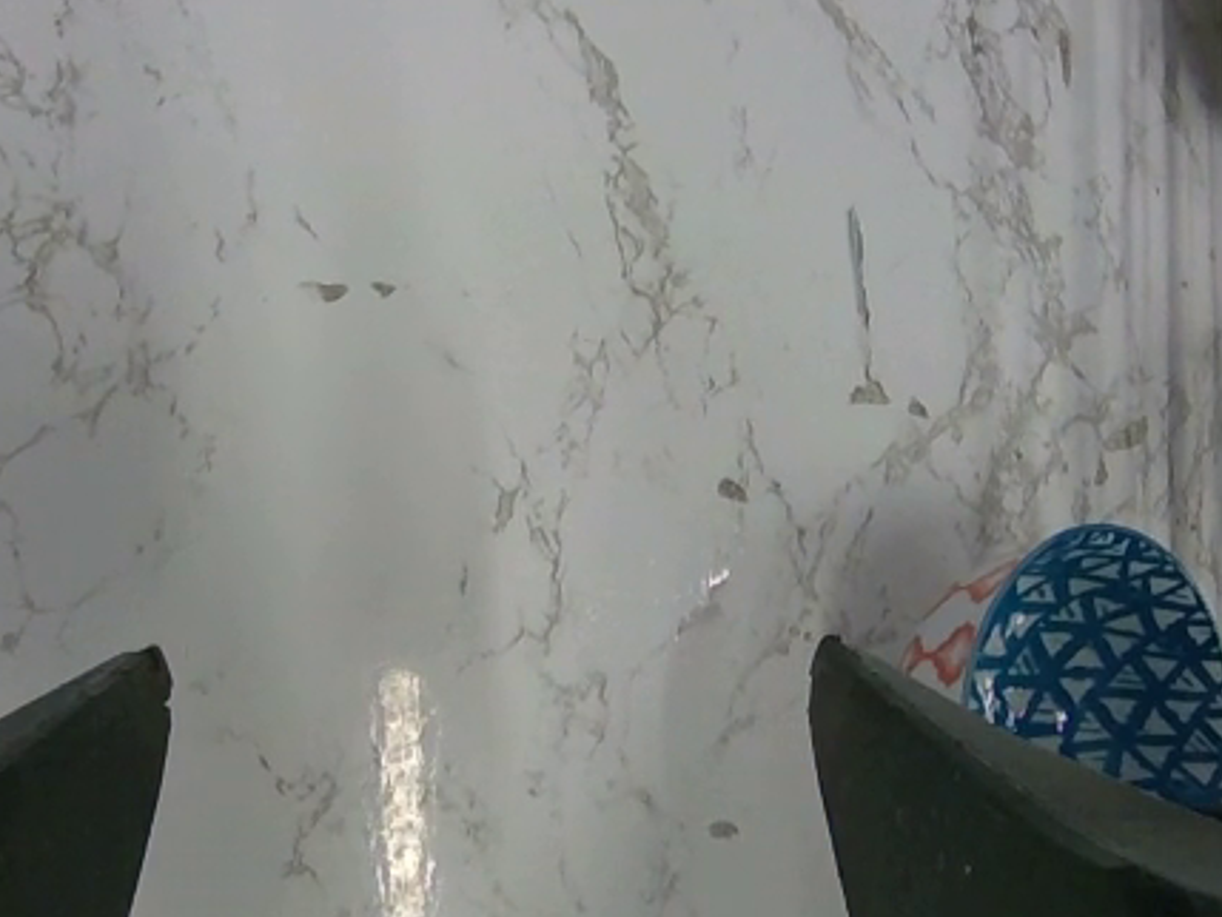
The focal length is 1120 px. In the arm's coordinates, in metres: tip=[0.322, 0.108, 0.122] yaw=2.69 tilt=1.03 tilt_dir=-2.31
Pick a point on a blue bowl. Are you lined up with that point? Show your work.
Blue bowl: at (1098, 659)
Going straight down, the gripper lands at: (273, 656)
Gap right in the picture ≈ 0.249 m
Gap up in the picture ≈ -0.005 m
Picture right, in the arm's axes = (cos(yaw), sin(yaw)) = (cos(2.69), sin(2.69)) = (-0.900, 0.436)
Picture up, in the arm's axes = (-sin(yaw), cos(yaw)) = (-0.436, -0.900)
Move = gap right × picture right + gap up × picture up = 0.249 × (-0.900, 0.436) + (-0.005) × (-0.436, -0.900) = (-0.222, 0.113) m
Target = tip + move = (0.322, 0.108) + (-0.222, 0.113) = (0.100, 0.221) m
Distance to move = √((-0.222)² + 0.113²) = 0.249 m
Lined up (within 0.02 m)? 0.249 ≥ 0.02, so no
